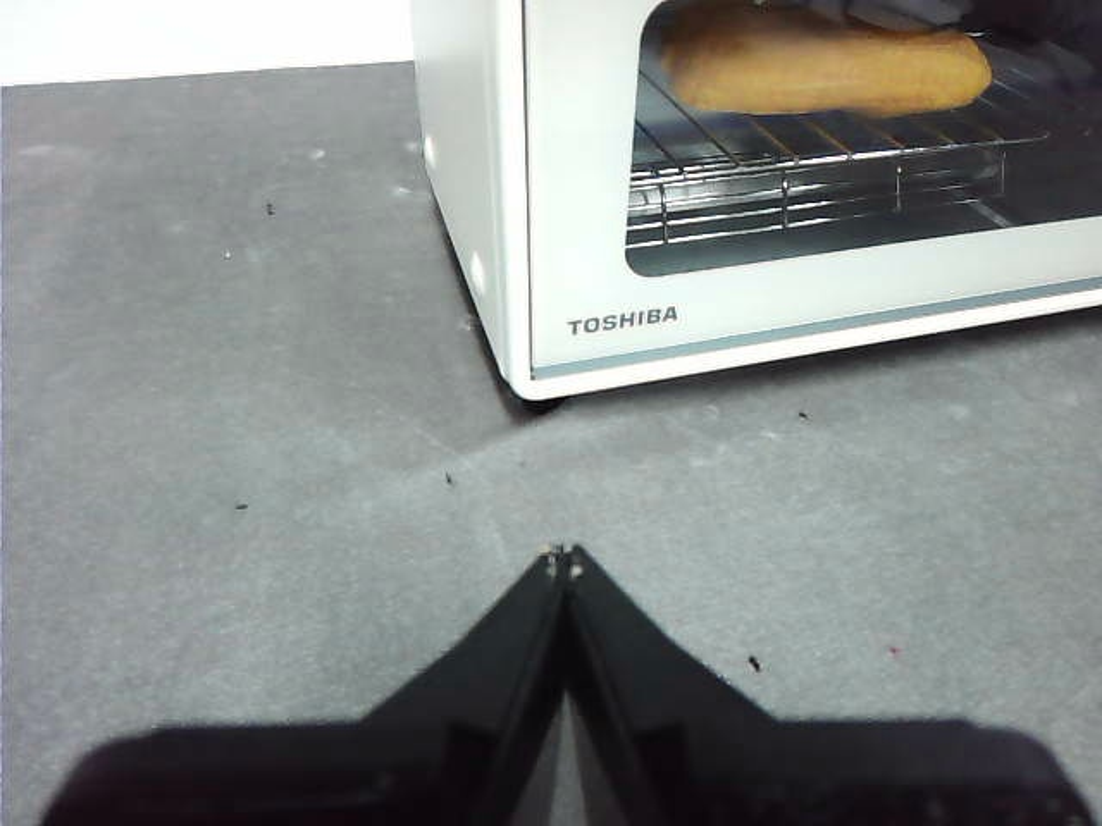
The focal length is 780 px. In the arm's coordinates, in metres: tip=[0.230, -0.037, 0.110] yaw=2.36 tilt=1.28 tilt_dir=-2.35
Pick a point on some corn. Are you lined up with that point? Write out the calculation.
Corn: pixel (829, 64)
Spot straight below the gripper: below the picture
Offset right in the picture ≈ 0.094 m
Offset up in the picture ≈ 0.225 m
Picture right, in the arm's axes = (cos(yaw), sin(yaw)) = (cos(2.36), sin(2.36)) = (-0.710, 0.704)
Picture up, in the arm's axes = (-sin(yaw), cos(yaw)) = (-0.704, -0.710)
Move = offset right × picture right + offset up × picture up = 0.094 × (-0.710, 0.704) + 0.225 × (-0.704, -0.710) = (-0.225, -0.094) m
New position = tip + move = (0.230, -0.037) + (-0.225, -0.094) = (0.005, -0.131) m
Distance to move = √((-0.225)² + (-0.094)²) = 0.244 m
Lined up (within 0.02 m)? 0.244 ≥ 0.02, so no
